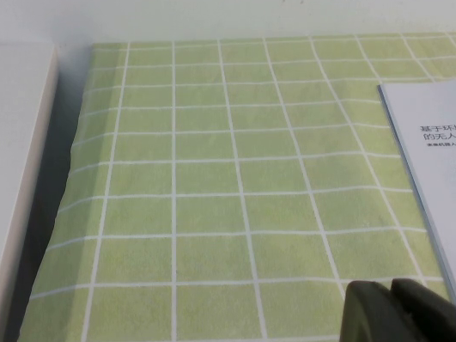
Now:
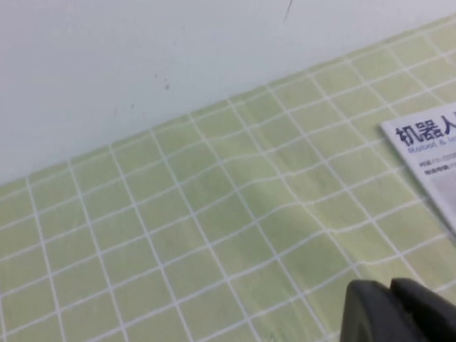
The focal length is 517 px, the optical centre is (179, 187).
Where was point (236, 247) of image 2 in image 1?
[380, 136]
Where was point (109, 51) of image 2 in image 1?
out of view
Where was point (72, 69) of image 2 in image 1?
out of view
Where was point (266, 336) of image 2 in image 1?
[397, 209]
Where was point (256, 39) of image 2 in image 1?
out of view
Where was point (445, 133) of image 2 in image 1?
out of view
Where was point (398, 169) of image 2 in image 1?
out of view
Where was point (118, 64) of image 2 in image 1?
out of view
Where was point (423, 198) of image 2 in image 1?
out of view
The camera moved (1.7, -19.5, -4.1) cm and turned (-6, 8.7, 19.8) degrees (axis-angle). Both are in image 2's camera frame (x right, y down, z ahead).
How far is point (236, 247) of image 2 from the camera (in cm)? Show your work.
Same point in image 1: (380, 136)
Lens distortion: small
Without the rotation = (380, 136) rotated by (6, -8.7, -19.8) degrees = (262, 34)
Disparity in y = 34 − 247 = -213 px
Pixels from centre = 34 − 187 = -153 px
Depth = (focal length × move down − pixels from centre × move ahead) ÷ disparity = (517 × (-19.5) − (-153) × (-4.1)) ÷ (-213) = (-10081.5 − 627.3) ÷ (-213) = -10708.8 ÷ (-213) = 50.3 cm
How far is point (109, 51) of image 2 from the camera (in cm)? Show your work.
Same point in image 1: out of view, so can't triangulate
Depth ≈ 54.4 cm
